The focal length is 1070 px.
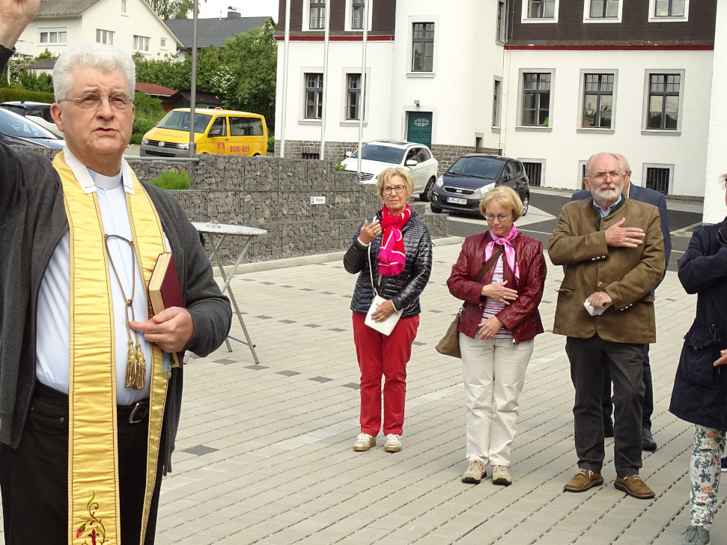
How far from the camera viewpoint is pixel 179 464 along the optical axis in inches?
263

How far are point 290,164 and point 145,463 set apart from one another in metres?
14.6

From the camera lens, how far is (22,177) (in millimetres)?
2929

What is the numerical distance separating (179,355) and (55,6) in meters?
73.6

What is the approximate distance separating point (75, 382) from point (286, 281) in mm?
12768

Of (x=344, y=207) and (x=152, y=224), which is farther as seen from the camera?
(x=344, y=207)

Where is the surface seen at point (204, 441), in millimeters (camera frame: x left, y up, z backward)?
(1081, -1150, -7258)

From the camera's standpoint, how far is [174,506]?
5803mm

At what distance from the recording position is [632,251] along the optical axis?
20.6 feet

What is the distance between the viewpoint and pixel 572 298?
6380 millimetres

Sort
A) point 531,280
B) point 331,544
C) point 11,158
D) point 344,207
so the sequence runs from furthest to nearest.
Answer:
point 344,207
point 531,280
point 331,544
point 11,158

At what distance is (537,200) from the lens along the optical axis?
3542 cm

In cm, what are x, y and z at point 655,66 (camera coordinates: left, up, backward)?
(-1101, 778, -4032)

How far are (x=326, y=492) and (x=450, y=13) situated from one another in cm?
3509

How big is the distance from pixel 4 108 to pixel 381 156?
1203 centimetres

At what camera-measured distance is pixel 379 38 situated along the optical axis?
4213 centimetres

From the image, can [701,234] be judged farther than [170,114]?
No

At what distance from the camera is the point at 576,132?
41431mm

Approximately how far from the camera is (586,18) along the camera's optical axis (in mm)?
41259

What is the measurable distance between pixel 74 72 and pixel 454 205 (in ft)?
82.1

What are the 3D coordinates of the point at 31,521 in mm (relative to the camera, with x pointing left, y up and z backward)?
(930, -698, -2981)

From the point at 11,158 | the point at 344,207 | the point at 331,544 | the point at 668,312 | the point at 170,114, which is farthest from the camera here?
the point at 170,114

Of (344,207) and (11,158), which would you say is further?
(344,207)
